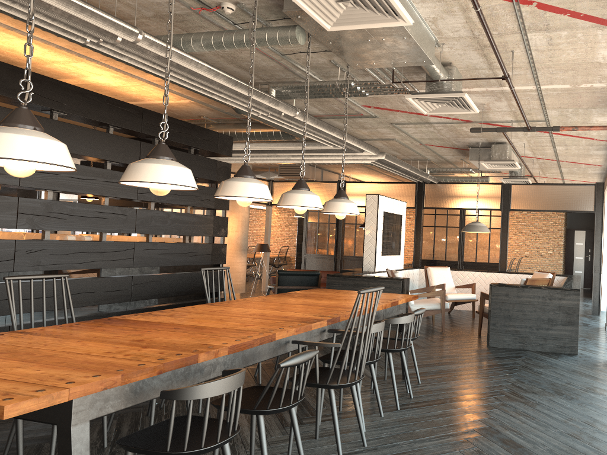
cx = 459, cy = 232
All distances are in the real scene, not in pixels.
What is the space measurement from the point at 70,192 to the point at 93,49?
5.40 ft

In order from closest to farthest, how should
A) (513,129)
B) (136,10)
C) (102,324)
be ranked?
(102,324) < (136,10) < (513,129)

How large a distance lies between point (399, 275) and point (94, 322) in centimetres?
475

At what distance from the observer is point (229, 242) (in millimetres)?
11355

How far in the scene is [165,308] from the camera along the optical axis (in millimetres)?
6067

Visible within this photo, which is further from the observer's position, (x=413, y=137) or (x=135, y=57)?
(x=413, y=137)

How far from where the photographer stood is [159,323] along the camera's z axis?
9.38 feet

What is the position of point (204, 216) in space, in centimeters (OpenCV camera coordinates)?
(-344, -21, 664)

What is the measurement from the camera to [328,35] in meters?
3.73

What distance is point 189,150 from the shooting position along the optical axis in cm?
654

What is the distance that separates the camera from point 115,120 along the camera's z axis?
17.5ft

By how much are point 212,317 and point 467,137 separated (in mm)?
5691

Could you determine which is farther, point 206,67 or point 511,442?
point 206,67

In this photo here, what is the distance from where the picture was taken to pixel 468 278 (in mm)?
10111

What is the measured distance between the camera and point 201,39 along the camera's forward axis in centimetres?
399

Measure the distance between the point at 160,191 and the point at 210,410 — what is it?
194 centimetres

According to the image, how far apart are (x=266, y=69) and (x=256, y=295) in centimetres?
710

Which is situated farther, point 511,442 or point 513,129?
point 513,129

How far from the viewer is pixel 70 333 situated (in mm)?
2462

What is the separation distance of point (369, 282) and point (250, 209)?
41.5ft

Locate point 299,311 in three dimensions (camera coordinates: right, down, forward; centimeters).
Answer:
(-116, 57, 355)

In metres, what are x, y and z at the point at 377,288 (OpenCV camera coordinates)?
(-0.51, 0.35, 3.07)

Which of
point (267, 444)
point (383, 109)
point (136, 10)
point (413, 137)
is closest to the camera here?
point (267, 444)
